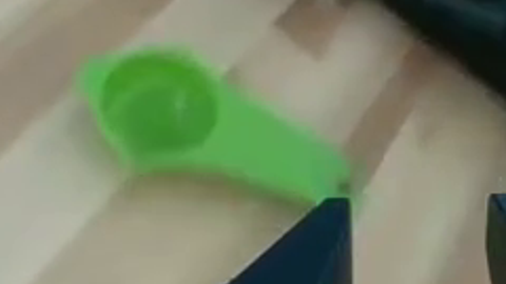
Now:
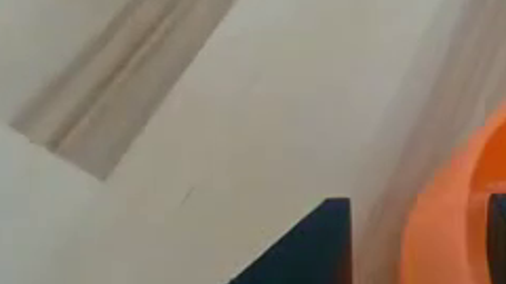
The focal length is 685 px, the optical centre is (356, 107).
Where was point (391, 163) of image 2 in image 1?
out of view
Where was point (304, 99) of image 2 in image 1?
out of view
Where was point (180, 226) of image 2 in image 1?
out of view
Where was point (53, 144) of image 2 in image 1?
out of view
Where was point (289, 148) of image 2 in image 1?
out of view
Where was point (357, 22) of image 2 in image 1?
out of view
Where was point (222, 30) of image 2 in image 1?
out of view
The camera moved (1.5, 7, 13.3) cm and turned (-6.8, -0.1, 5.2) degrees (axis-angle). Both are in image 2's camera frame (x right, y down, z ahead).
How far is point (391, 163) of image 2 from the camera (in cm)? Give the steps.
In image 1: out of view, so can't triangulate
Estimated depth ~ 16.9 cm
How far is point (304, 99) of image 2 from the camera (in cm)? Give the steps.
In image 1: out of view, so can't triangulate
Estimated depth ~ 16.8 cm
